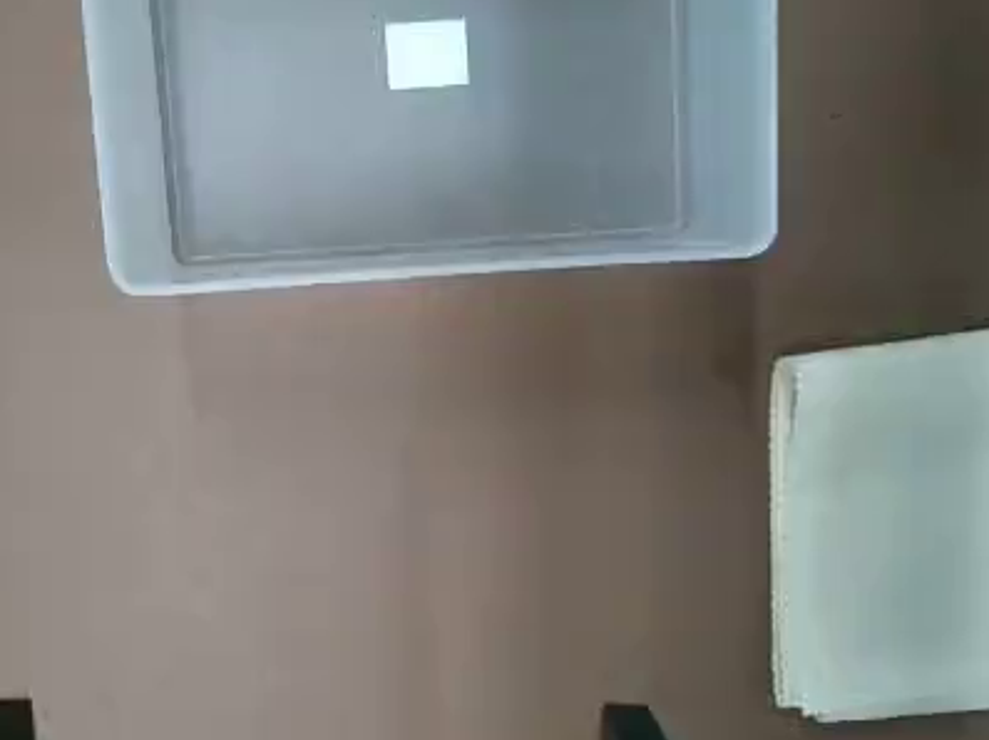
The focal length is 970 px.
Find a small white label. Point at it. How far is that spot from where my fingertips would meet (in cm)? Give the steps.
Where the fingertips would meet: at (323, 718), depth ≈ 15.6 cm
Small white label: at (428, 50), depth ≈ 54.2 cm
Ahead = object depth - fingertip depth = 54.2 - 15.6 = 38.6 cm
Right of the fingertips ≈ 3.9 cm
Down from the fingertips ≈ -25.1 cm
Distance = √(ahead² + right² + down²) = √(38.6² + 3.9² + (-25.1)²) = 46.2 cm
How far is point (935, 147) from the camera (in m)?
0.55
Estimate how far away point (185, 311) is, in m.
0.56
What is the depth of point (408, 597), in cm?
59.0
